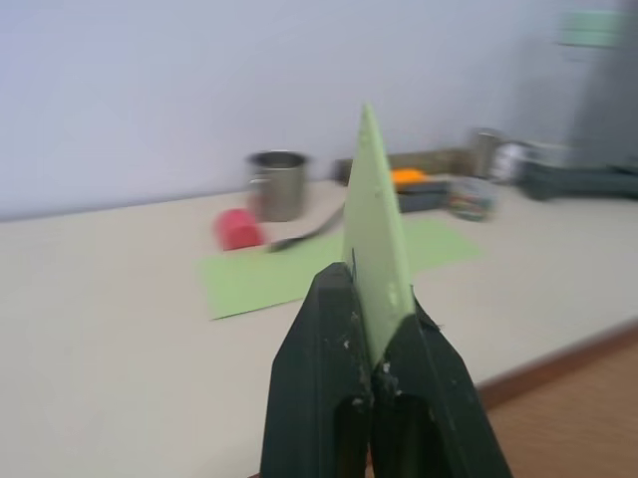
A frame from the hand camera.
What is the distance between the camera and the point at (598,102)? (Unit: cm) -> From the lens, the point at (598,102) is about 85.2 cm away.
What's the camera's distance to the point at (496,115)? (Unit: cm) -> In this image, the depth of the point at (496,115) is roughly 80.1 cm.
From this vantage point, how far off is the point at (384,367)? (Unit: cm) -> The camera sees the point at (384,367) at a depth of 6.2 cm.
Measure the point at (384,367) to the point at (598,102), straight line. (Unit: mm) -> In the real scene, the point at (384,367) and the point at (598,102) are separated by 1046 mm, point to point.
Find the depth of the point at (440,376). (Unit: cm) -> The range from the camera to the point at (440,376) is 6.1 cm.
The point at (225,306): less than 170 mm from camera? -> no
